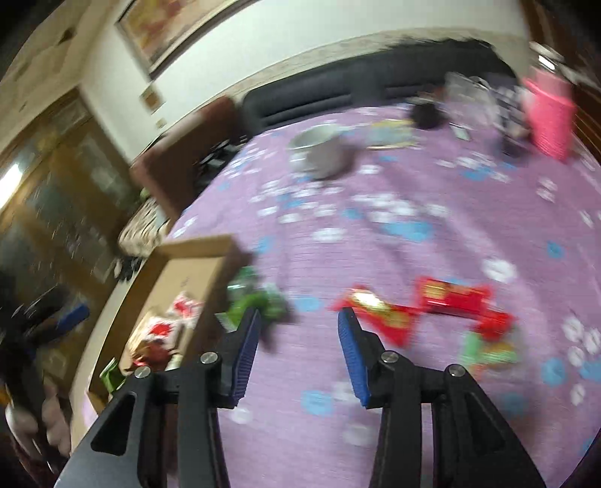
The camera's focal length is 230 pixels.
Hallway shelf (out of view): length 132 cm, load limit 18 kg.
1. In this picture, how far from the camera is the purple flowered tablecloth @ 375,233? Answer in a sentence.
The estimated depth of the purple flowered tablecloth @ 375,233 from the camera is 22.9 centimetres.
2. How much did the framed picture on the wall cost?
I can't tell what the framed picture cost from a photo.
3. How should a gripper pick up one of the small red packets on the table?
Pinch it gently and squarely so that the wrapper doesn't tear and the contents aren't crushed.
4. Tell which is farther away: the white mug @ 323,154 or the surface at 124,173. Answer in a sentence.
In this photo, of the white mug @ 323,154 and the surface at 124,173, the more distant one is the surface at 124,173.
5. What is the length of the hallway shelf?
The hallway shelf is 132 cm long.
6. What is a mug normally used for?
A mug is normally used for holding drinks, often hot ones such as tea or coffee.
